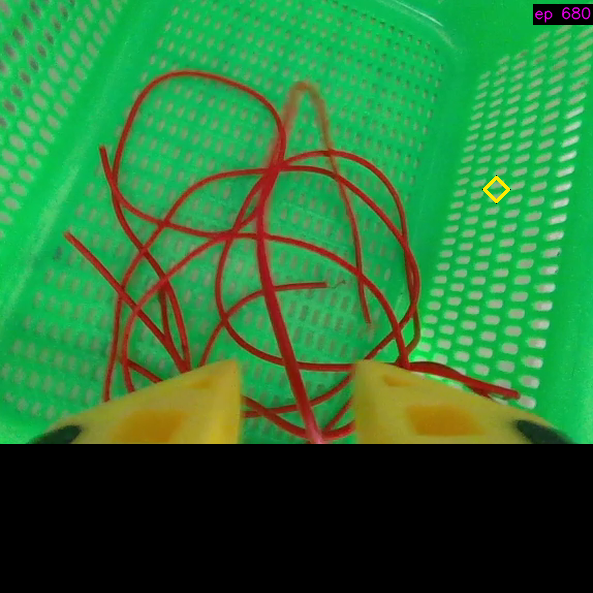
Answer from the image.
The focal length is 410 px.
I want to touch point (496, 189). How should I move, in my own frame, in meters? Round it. Right by 0.10 meters; up by 0.00 meters; forward by 0.12 meters.
